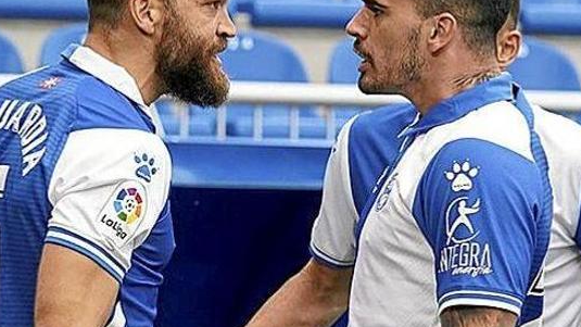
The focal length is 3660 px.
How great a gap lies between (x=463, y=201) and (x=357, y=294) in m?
0.70

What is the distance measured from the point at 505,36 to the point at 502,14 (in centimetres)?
10

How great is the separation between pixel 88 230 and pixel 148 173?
243 millimetres

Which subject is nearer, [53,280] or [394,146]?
[53,280]

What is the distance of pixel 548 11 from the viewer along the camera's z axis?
18.1 m

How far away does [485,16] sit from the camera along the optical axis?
667 cm

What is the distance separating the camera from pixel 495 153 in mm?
6215

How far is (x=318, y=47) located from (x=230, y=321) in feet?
18.0

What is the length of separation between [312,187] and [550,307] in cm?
416

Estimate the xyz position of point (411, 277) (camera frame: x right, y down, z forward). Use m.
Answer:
(0.21, 0.20, 6.46)

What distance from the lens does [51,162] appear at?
5981 millimetres

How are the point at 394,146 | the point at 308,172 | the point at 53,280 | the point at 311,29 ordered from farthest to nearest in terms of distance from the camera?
1. the point at 311,29
2. the point at 308,172
3. the point at 394,146
4. the point at 53,280

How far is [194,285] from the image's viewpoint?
12.4 m

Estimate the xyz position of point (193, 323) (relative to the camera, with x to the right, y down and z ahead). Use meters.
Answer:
(-0.33, 0.55, 12.57)

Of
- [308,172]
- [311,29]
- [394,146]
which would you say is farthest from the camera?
[311,29]

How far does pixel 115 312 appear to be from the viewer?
616 centimetres

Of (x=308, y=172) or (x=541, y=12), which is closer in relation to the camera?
(x=308, y=172)

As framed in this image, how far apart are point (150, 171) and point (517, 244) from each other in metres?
0.62

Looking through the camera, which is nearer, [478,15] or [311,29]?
[478,15]

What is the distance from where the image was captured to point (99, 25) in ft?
21.3

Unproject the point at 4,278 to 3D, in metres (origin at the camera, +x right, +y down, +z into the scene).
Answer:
(-0.47, 0.19, 6.08)

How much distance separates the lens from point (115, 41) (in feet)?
21.2

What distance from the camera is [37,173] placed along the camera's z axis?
19.7 feet
